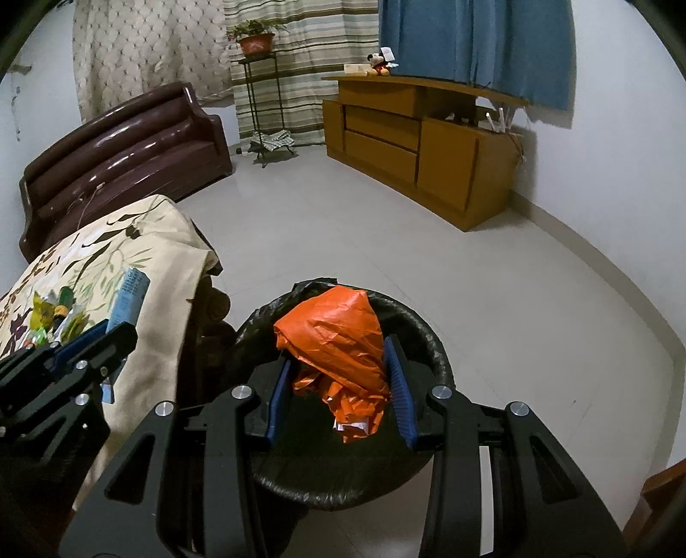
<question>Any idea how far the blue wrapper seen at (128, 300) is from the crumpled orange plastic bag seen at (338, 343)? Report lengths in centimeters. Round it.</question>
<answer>13</answer>
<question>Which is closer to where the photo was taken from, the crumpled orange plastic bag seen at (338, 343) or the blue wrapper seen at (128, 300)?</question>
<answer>crumpled orange plastic bag</answer>
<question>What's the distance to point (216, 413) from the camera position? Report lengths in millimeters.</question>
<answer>64</answer>
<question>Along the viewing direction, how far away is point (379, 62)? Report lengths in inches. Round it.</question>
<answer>48</answer>
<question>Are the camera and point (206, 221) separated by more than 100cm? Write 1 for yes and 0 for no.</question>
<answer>1</answer>
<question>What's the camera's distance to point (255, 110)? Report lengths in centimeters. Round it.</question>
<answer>190</answer>
